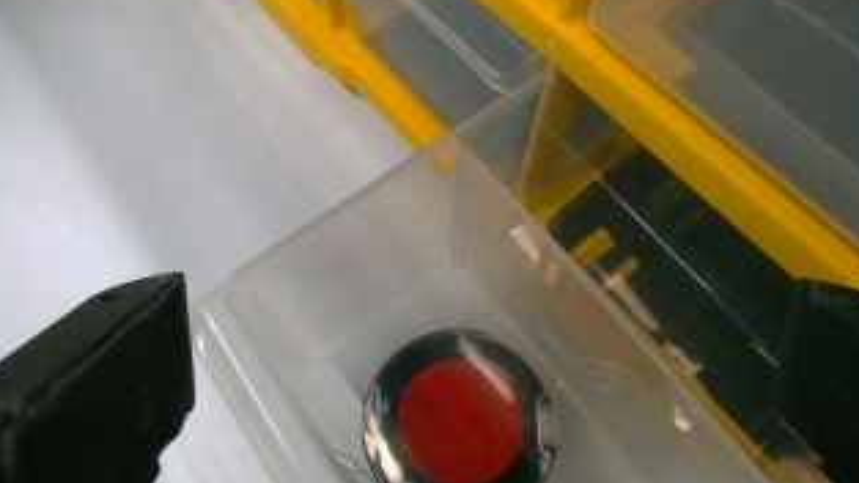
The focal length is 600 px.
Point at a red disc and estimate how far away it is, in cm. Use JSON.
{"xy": [459, 415], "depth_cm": 19.0}
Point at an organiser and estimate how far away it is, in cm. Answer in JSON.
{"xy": [437, 264], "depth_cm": 24.1}
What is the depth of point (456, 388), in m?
0.19
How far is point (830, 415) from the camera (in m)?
0.07
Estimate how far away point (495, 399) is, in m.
0.19
